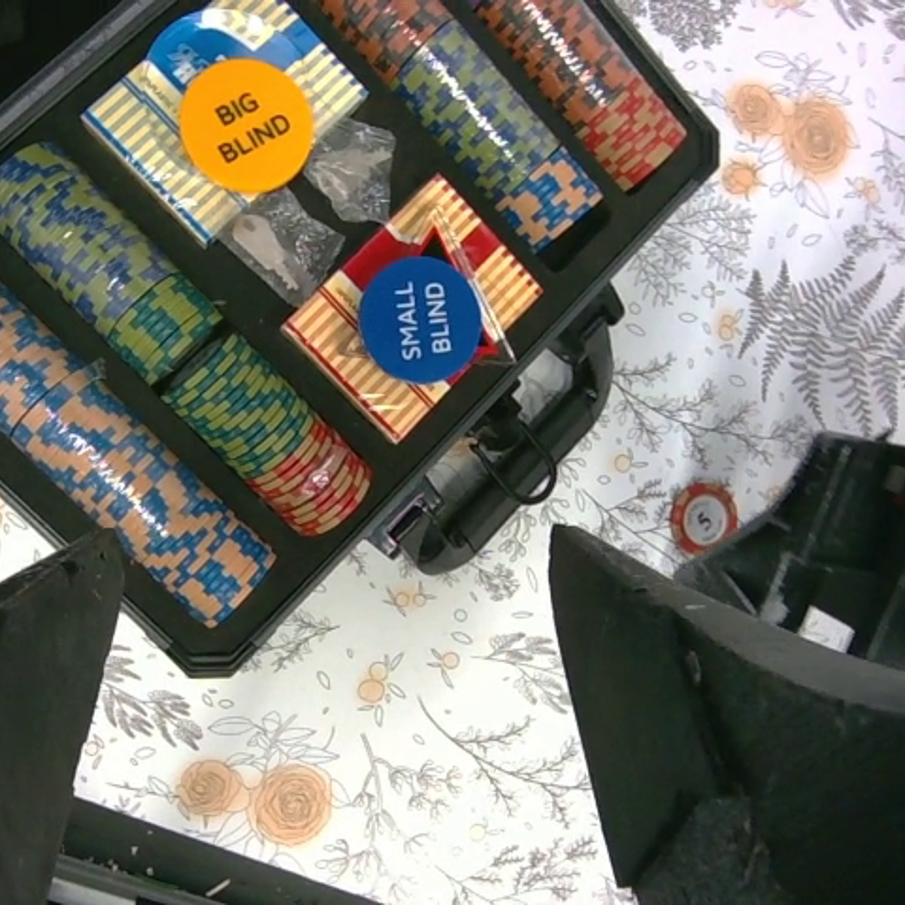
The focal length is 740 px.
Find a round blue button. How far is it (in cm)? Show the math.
Position in the image: (421, 319)
Opposite edges: (421, 257), (421, 381)
Span in pixels = 381 − 257 = 124 px
Actual span ≈ 4.8 cm
Distance from the camera = focal length × actual span ÷ span in pixels = 740 × 4.8 ÷ 124 = 28.6 cm
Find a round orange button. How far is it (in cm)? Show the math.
Position in the image: (246, 121)
Opposite edges: (246, 59), (246, 193)
Span in pixels = 193 − 59 = 134 px
Actual span ≈ 4.9 cm
Distance from the camera = focal length × actual span ÷ span in pixels = 740 × 4.9 ÷ 134 = 27.1 cm
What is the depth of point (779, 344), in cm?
40.3
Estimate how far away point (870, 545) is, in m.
0.266
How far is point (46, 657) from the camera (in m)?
0.112
